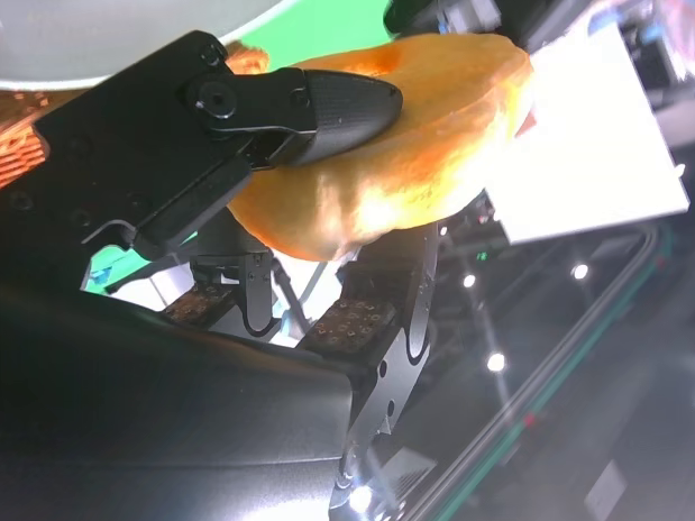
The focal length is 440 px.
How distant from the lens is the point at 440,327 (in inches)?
195.24

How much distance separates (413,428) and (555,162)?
2.65 meters

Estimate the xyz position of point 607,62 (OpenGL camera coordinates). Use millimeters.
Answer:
(1210, 921, -1983)

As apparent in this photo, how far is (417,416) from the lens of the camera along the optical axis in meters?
4.09

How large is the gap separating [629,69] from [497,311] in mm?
3088

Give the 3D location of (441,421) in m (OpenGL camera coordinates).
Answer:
(0.840, -1.433, -3.862)

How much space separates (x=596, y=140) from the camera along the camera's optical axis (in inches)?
86.51

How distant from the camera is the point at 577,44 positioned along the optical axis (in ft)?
6.60

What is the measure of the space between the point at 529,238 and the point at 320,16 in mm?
2678

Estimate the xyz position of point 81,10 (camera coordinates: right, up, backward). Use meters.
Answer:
(-0.121, 0.114, -0.200)

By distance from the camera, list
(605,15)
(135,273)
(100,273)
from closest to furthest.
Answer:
(100,273) → (135,273) → (605,15)

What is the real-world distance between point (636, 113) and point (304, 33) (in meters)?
2.12

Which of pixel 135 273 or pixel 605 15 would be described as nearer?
pixel 135 273

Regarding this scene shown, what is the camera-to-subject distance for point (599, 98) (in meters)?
2.09

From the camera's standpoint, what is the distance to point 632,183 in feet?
7.16

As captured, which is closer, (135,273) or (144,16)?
(144,16)

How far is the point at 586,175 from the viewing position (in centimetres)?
232.7

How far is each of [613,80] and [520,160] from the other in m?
0.65

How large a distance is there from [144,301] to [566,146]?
222.9cm

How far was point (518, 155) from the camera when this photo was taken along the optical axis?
255.9 centimetres

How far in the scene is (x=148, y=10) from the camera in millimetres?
209

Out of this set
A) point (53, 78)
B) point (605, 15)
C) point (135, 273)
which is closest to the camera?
point (53, 78)

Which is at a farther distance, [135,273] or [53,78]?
[135,273]
